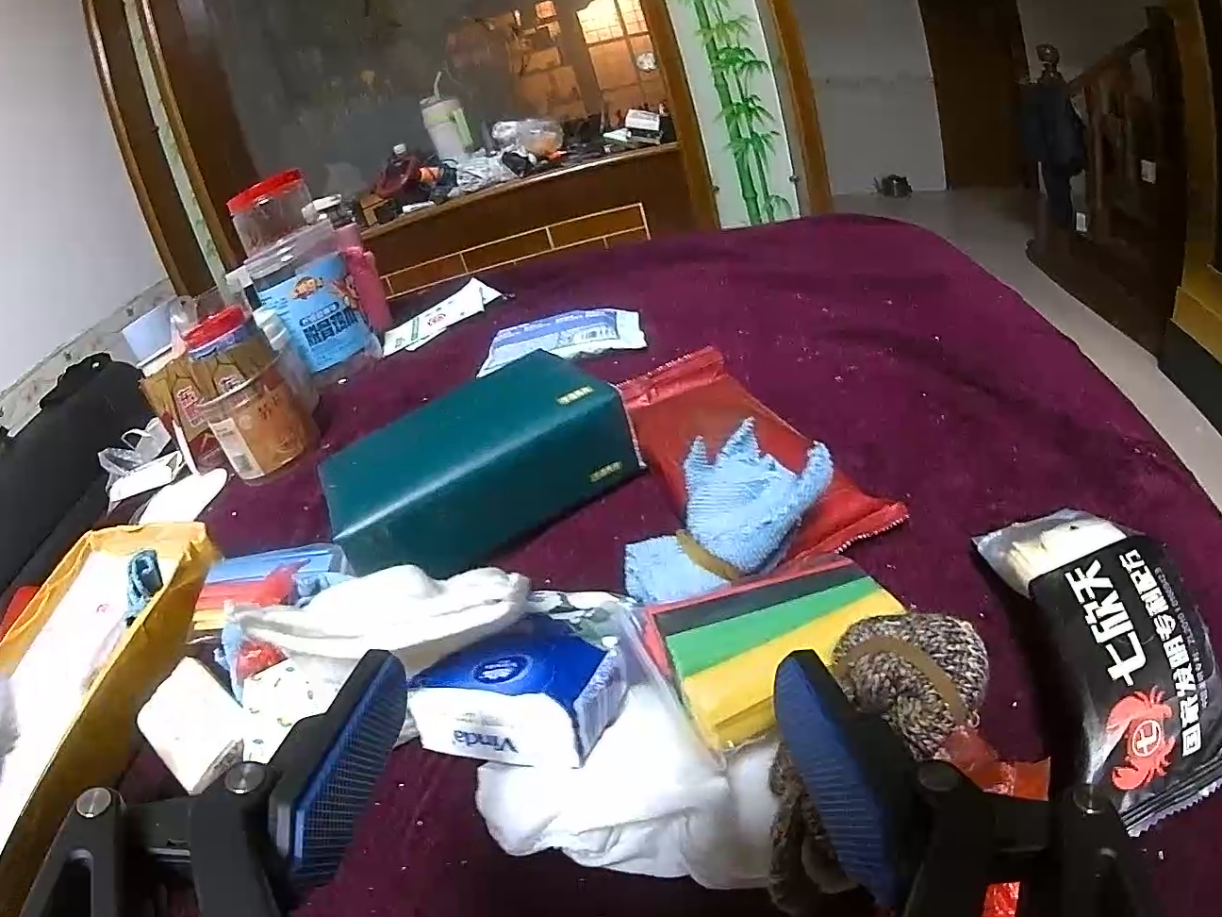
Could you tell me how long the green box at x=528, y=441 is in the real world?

about 13.8cm

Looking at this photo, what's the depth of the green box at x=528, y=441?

about 25.0cm

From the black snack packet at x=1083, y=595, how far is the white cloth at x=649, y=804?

about 14.0cm

